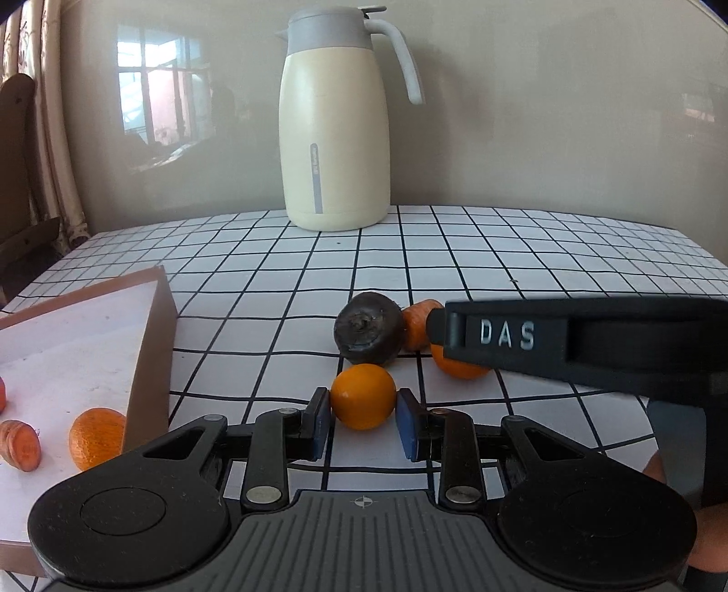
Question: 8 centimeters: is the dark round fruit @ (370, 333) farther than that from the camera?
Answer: Yep

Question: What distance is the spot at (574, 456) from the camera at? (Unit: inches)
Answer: Roughly 2.7 inches

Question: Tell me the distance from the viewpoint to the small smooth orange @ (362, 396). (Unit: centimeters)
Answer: Roughly 13.8 centimeters

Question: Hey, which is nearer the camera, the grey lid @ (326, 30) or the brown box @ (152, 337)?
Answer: The brown box

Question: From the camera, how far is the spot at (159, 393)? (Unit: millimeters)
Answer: Roughly 161 millimeters

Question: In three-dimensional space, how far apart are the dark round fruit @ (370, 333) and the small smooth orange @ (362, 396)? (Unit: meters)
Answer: Roughly 0.056 meters

